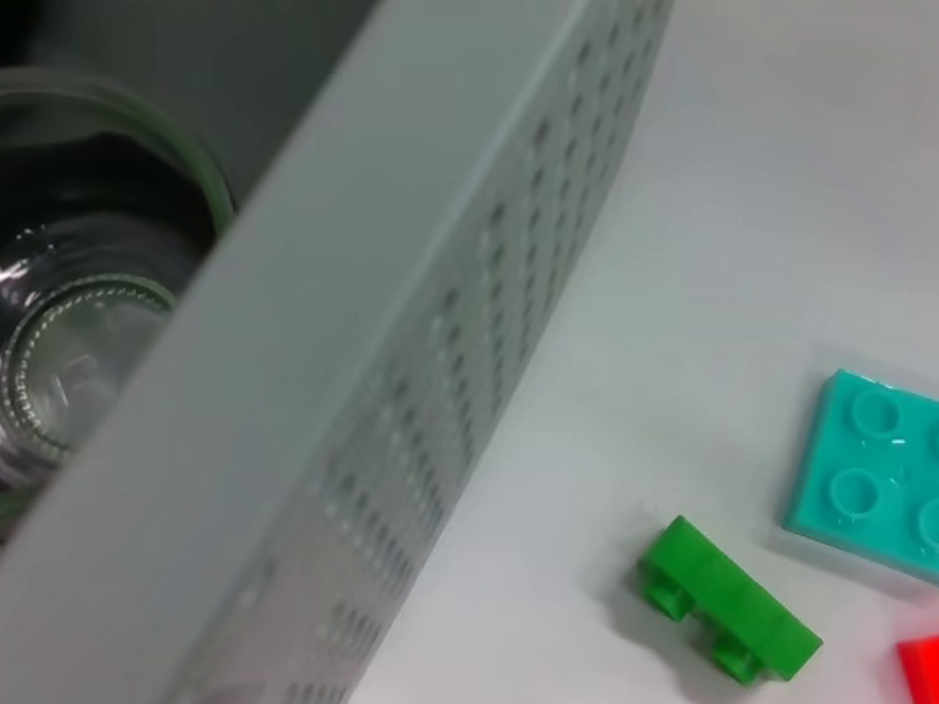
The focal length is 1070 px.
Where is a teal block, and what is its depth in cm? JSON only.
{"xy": [899, 464], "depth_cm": 19.9}
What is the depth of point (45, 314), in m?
0.217
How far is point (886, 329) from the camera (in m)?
0.217
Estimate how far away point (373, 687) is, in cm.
19.9
